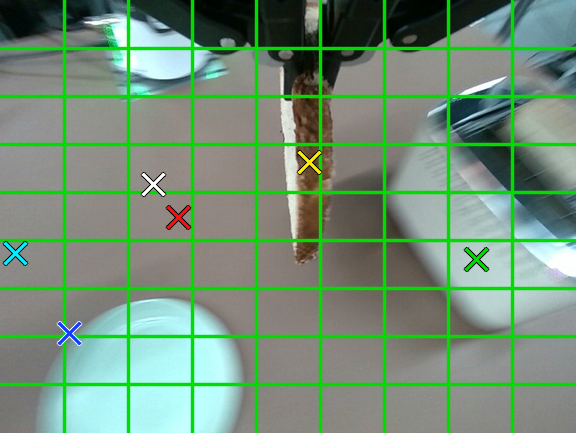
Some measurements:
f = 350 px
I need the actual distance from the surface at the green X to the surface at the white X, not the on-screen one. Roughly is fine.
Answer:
Around 456 mm.
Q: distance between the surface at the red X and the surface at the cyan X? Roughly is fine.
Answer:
Approximately 224 mm.
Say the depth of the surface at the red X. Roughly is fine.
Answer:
It's roughly 514 mm from the lens.
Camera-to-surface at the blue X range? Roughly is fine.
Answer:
Close to 428 mm.
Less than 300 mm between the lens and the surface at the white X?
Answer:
no
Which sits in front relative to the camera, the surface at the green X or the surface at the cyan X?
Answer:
Going with the surface at the green X.
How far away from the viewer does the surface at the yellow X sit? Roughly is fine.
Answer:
128 mm from the camera.
